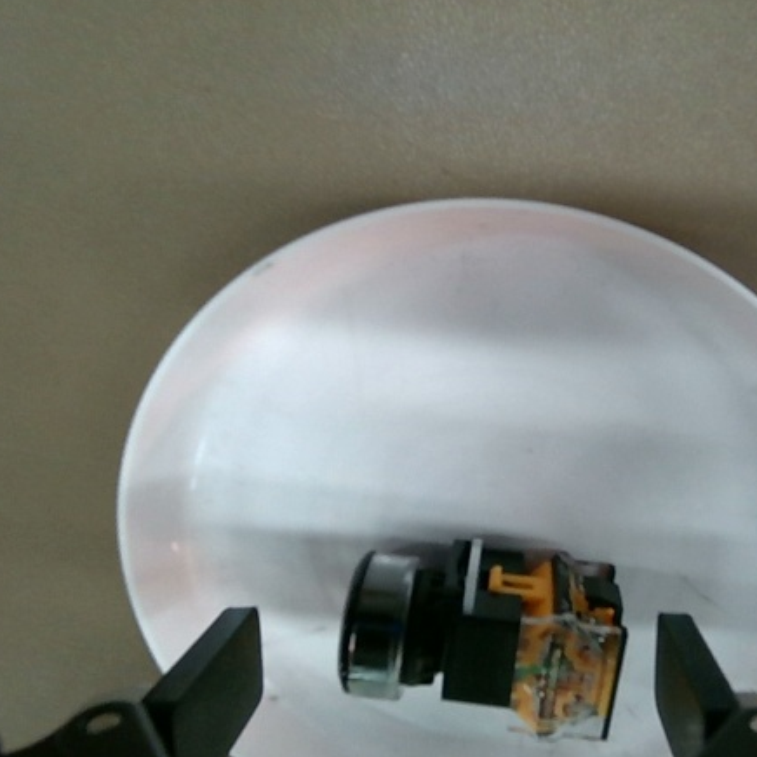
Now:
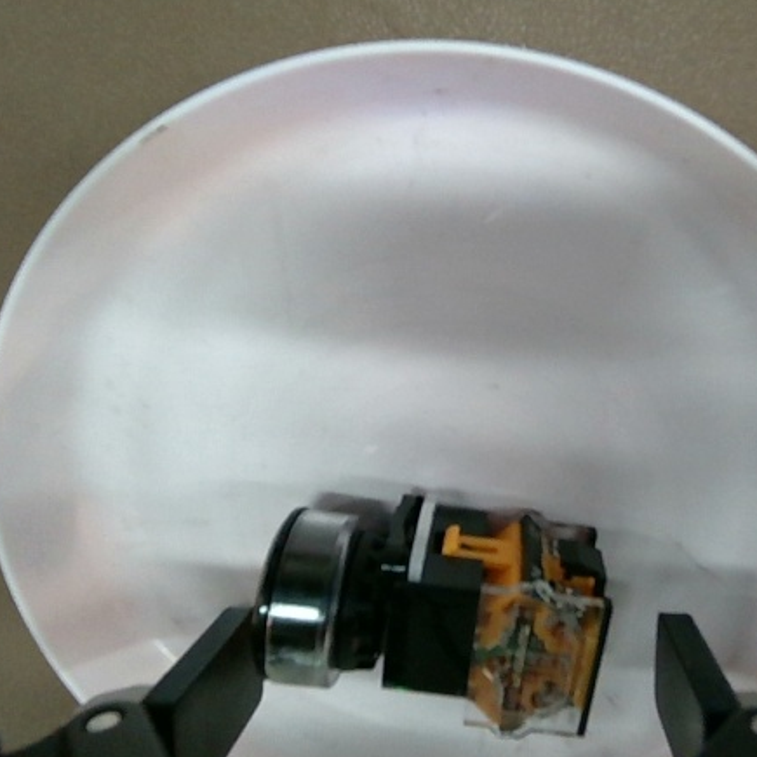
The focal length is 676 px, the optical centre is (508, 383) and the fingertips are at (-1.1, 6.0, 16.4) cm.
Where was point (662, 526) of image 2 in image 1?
[669, 562]
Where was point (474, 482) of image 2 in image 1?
[512, 524]
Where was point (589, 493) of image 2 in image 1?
[607, 534]
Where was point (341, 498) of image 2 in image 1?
[404, 541]
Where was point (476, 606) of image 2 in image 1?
[517, 634]
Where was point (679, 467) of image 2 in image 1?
[682, 513]
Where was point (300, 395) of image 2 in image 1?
[368, 455]
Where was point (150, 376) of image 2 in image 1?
[247, 444]
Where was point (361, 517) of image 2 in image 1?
[420, 558]
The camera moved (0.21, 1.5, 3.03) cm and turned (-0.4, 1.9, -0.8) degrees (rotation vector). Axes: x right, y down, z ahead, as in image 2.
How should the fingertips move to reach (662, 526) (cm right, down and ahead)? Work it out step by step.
Match in image 1: (669, 562)
Lens distortion: small
Without the rotation = (669, 562) rotated by (0.4, -1.9, 0.8) degrees = (643, 558)
Parallax in y = 558 - 526 = 32 px
Pixels from centre = 558 - 383 = 175 px
Depth = (focal length · move down - pixels from centre · move ahead) / parallax = (676 · 1.5 - 175 · 3.03) / 32 = (1014 - 530.25) / 32 = 483.75 / 32 = 15.1 cm
Right of the camera = (x - centre x) · depth / focal length = (662 - 508) · 15.1 / 676 = 3.4 cm
Down from the camera = (y - centre y) · depth / focal length = (526 - 383) · 15.1 / 676 = 3.2 cm
From the fingertips = (right, down, depth) - fingertips = (3.4, 3.2, 15.1) - (-1.1, 6.0, 16.4) = (4.5, -2.8, -1.3) cm
Between the fingers? no
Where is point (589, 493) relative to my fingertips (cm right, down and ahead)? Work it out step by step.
Match in image 1: (607, 534)
Lens distortion: small
Without the rotation = (607, 534) rotated by (0.4, -1.9, 0.8) degrees = (582, 530)
Parallax in y = 530 - 493 = 37 px
Pixels from centre = 530 - 383 = 147 px
Depth = (focal length · move down - pixels from centre · move ahead) / parallax = (676 · 1.5 - 147 · 3.03) / 37 = (1014 - 445.41) / 37 = 568.59 / 37 = 15.4 cm
Right of the camera = (x - centre x) · depth / focal length = (589 - 508) · 15.4 / 676 = 1.8 cm
Down from the camera = (y - centre y) · depth / focal length = (493 - 383) · 15.4 / 676 = 2.5 cm
From the fingertips = (right, down, depth) - fingertips = (1.8, 2.5, 15.4) - (-1.1, 6.0, 16.4) = (2.9, -3.5, -1.0) cm
Between the fingers? no
